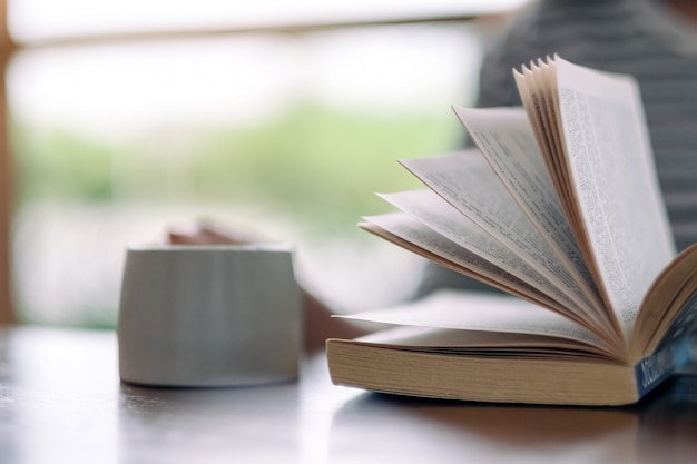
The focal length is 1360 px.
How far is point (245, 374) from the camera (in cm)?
55.3
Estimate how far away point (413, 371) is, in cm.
52.4
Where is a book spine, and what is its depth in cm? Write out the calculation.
Location: (661, 365)
Endpoints: (637, 385), (689, 343)
Apparent span = sqrt((689 - 637)**2 + (385 - 343)**2) = 67 px
True span ~ 2.7 cm
Distance from the camera = focal length * true span / apparent span = 1360 * 2.7 / 67 = 54.8 cm
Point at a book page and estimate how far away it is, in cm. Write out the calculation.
Location: (614, 183)
Endpoints: (589, 69), (627, 336)
Apparent span = sqrt((627 - 589)**2 + (336 - 69)**2) = 270 px
True span ~ 11.2 cm
Distance from the camera = focal length * true span / apparent span = 1360 * 11.2 / 270 = 56.4 cm
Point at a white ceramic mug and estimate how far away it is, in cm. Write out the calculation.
Location: (209, 316)
Endpoints: (118, 318), (301, 314)
Apparent span = sqrt((301 - 118)**2 + (318 - 314)**2) = 183 px
True span ~ 7.4 cm
Distance from the camera = focal length * true span / apparent span = 1360 * 7.4 / 183 = 55.0 cm
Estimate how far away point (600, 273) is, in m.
0.504
